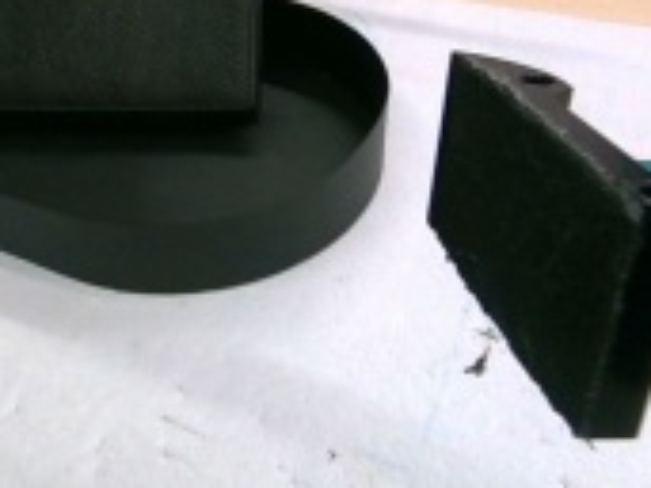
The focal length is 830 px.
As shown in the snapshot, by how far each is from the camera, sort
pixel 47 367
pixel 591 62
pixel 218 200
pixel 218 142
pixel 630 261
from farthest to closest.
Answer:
pixel 591 62 → pixel 218 142 → pixel 218 200 → pixel 47 367 → pixel 630 261

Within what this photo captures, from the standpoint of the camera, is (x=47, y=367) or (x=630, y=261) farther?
(x=47, y=367)

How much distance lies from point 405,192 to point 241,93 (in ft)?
0.23

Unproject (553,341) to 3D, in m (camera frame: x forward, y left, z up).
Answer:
(0.092, -0.022, -0.009)

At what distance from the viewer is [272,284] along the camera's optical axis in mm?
269

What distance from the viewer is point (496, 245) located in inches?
4.00

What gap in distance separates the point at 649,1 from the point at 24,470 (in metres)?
0.36

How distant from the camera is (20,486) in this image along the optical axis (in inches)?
8.32

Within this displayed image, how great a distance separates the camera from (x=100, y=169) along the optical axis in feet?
1.02

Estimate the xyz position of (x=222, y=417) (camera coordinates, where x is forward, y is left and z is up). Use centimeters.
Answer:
(23.1, 2.9, -4.7)

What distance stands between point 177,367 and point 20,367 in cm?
4.7

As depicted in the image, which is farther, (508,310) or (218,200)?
(218,200)

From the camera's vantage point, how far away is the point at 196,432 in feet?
0.75

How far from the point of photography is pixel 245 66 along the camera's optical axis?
1.029 ft

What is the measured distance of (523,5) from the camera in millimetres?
421

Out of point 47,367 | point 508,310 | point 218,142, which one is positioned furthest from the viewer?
point 218,142

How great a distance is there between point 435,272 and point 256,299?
0.186ft

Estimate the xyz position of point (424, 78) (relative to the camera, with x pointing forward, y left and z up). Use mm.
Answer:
(361, -40, 70)

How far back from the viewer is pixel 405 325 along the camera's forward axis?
259mm

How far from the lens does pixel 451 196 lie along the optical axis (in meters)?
0.11

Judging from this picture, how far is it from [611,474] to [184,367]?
4.36 inches

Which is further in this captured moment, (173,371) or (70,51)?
(70,51)
